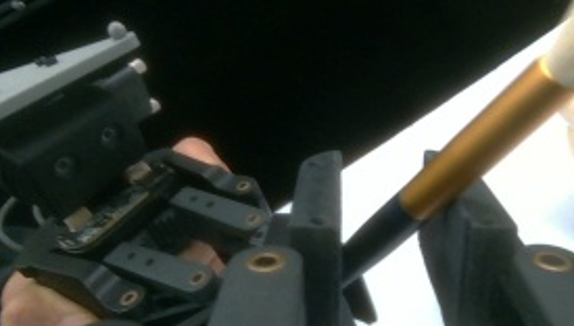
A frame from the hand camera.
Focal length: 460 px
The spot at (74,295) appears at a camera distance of 16.6 cm.
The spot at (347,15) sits 83.1 cm from the camera.
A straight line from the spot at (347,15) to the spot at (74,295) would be 76.1 cm long.
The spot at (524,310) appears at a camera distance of 6.1 cm.
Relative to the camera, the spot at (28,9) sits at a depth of 73.0 cm.
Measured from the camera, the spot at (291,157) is 90.4 cm away.
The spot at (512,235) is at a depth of 6.8 cm.
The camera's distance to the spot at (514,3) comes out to 89.4 cm.
